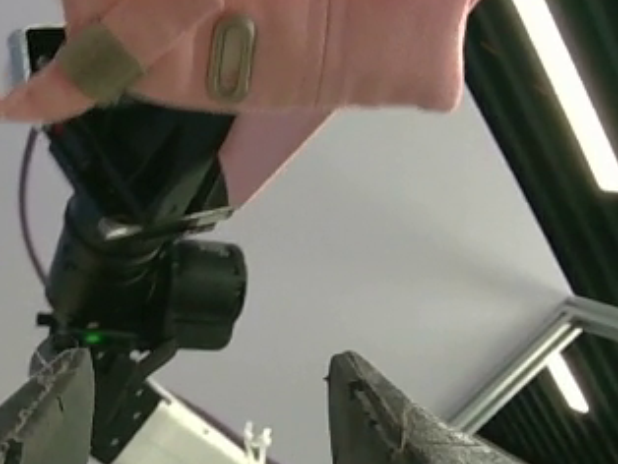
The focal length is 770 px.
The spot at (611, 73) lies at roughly 270.2 cm from the camera.
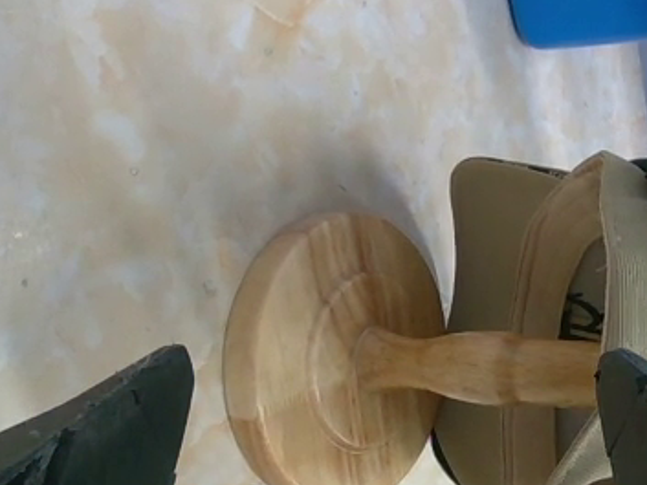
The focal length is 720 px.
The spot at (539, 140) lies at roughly 57.4 cm from the camera.
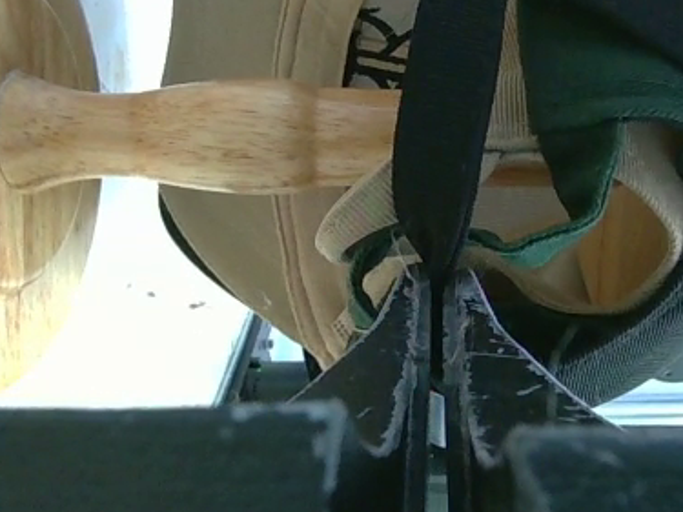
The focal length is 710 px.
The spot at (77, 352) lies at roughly 32.9 cm from the camera.
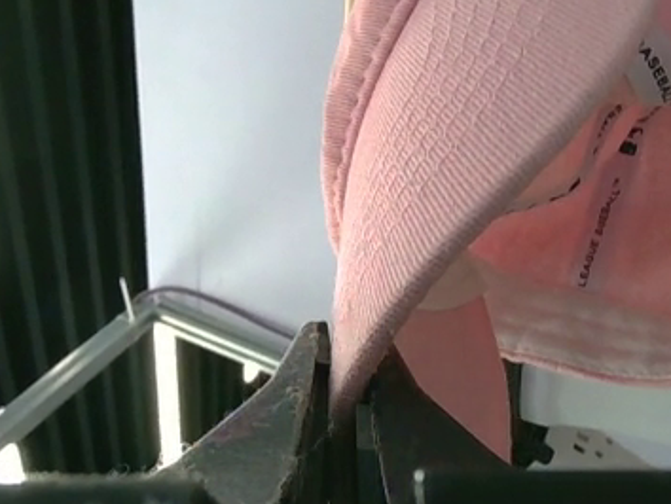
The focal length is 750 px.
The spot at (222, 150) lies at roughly 93.0 cm from the camera.
